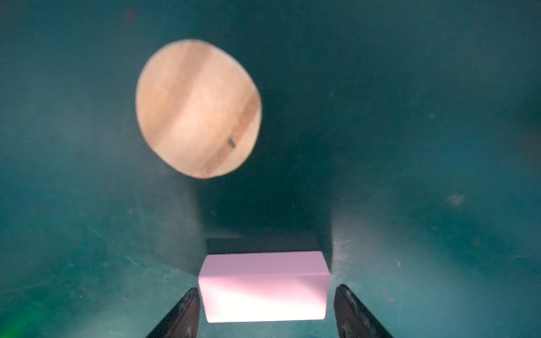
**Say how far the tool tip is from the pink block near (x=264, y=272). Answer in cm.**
Roughly 1.7 cm.

